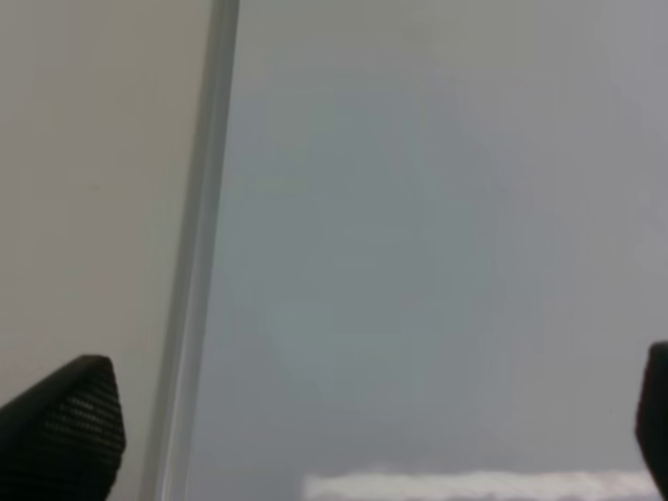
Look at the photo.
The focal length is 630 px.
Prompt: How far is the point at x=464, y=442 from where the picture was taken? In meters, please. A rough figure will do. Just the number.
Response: 0.32

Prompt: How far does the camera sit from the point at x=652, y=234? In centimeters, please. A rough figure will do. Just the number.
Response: 40

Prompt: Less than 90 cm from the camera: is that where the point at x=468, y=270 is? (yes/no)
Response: yes

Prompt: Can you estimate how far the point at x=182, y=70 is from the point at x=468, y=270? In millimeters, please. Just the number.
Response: 267

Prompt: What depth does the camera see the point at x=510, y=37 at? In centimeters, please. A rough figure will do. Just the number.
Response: 49

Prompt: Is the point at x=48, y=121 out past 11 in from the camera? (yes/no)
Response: yes

